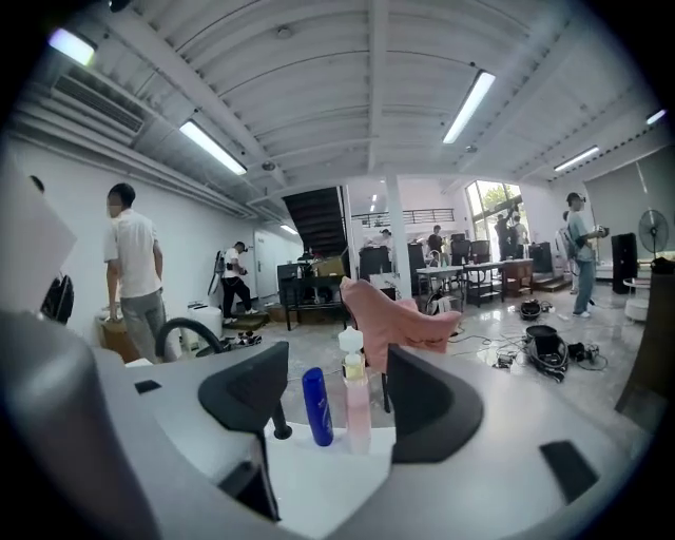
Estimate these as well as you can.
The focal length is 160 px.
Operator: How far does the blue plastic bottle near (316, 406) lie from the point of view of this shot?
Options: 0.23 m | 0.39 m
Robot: 0.23 m
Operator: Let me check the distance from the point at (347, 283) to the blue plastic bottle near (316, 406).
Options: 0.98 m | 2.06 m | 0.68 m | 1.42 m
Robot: 0.98 m
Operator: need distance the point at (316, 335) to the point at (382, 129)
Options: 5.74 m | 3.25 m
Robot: 3.25 m
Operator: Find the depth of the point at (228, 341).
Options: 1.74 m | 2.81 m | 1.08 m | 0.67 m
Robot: 1.74 m
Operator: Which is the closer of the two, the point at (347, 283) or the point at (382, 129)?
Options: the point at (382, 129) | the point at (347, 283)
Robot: the point at (347, 283)
